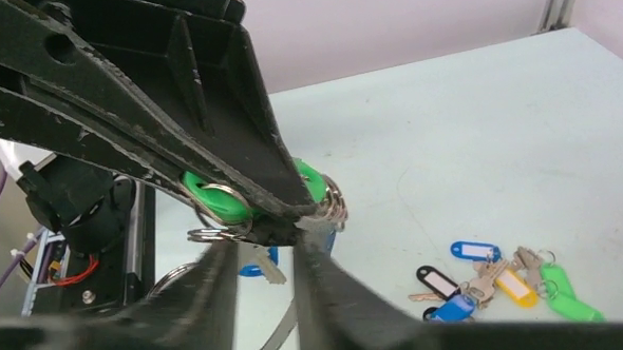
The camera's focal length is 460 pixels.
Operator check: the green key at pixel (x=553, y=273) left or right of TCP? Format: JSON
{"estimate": "right"}
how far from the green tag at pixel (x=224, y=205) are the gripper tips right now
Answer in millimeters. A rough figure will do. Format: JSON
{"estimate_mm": 30}
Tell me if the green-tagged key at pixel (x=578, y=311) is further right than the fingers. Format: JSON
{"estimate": true}
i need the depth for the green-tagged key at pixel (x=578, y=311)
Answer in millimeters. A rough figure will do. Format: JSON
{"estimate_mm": 413}
